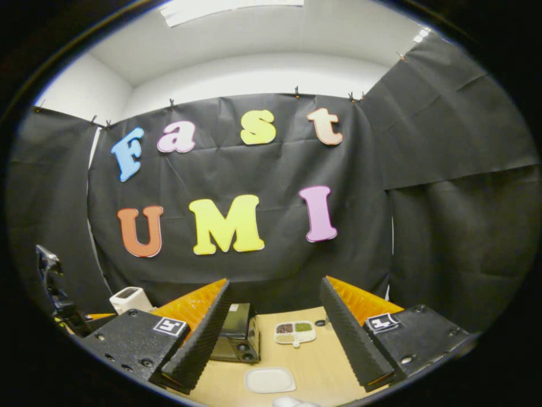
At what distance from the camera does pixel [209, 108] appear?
Approximately 33.8 in.
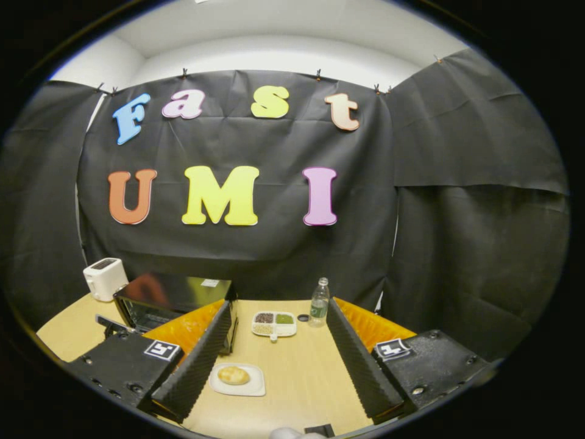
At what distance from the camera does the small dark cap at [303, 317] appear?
Approximately 27.1 in.
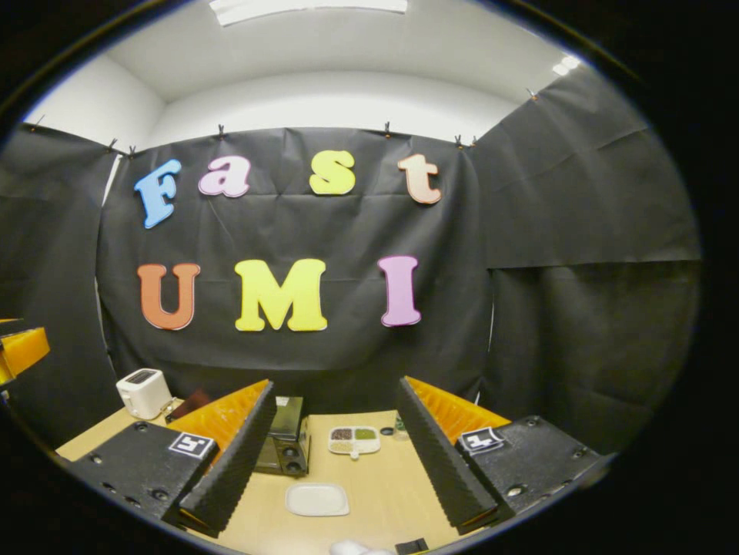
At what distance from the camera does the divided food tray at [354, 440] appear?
Approximately 24.6 in.
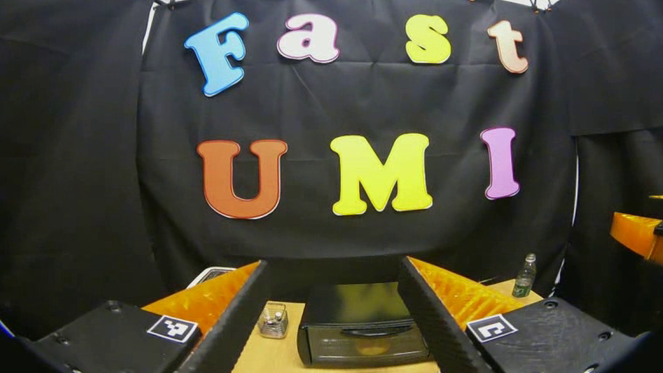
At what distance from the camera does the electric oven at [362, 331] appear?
Approximately 17.7 in.
